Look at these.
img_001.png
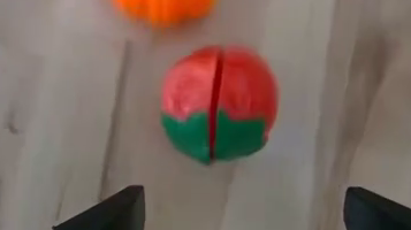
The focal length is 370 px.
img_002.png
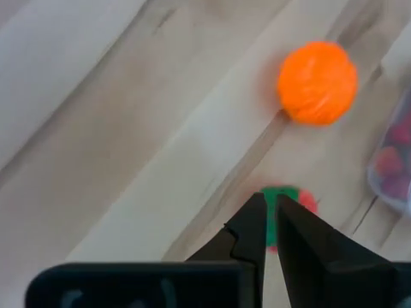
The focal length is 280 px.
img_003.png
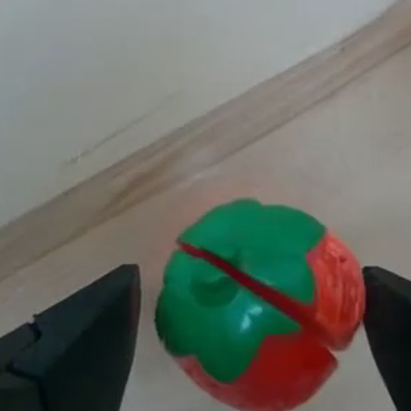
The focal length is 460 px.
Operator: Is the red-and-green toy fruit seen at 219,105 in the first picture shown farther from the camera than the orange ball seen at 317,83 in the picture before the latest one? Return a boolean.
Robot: False
